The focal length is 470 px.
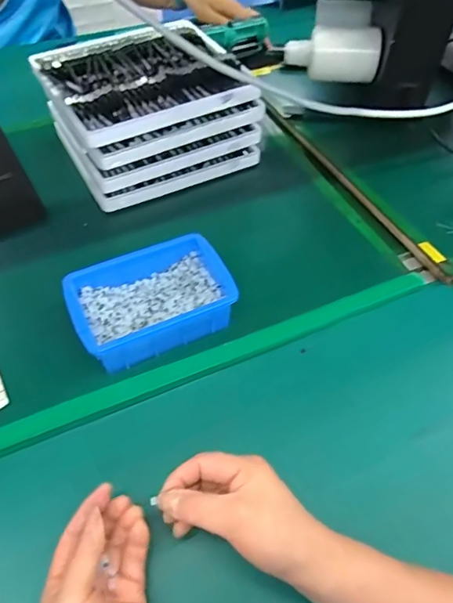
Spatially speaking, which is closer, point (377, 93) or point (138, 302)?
point (138, 302)

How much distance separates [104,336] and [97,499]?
145 millimetres

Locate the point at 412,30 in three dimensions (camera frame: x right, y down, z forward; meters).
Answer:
(0.238, -0.347, 0.595)

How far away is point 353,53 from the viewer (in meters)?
0.640

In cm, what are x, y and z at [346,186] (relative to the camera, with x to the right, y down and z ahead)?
(16.1, -15.4, 62.5)

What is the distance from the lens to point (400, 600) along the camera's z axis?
0.975ft

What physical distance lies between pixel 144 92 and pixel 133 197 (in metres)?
0.121

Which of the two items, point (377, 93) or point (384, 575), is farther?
point (377, 93)

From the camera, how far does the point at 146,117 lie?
524 mm

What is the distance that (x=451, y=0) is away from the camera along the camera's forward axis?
1.838 ft

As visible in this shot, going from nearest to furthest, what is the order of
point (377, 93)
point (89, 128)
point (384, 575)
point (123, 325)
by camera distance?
point (384, 575) < point (123, 325) < point (89, 128) < point (377, 93)

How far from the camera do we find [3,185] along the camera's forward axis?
0.593 metres

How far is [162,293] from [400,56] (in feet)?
1.512

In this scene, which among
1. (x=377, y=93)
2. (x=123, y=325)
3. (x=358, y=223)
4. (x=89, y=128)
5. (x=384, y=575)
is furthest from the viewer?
(x=377, y=93)

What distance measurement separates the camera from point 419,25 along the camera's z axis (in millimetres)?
589

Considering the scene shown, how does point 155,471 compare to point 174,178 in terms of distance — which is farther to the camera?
point 174,178

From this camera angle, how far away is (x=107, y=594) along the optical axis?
32.1 cm

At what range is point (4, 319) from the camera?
0.473 meters

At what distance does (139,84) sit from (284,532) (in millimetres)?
485

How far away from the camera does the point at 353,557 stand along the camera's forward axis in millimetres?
308

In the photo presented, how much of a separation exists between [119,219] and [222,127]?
0.170m

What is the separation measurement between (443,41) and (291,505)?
1.985 ft

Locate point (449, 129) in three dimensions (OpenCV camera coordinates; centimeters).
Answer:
(32.2, -24.8, 67.2)
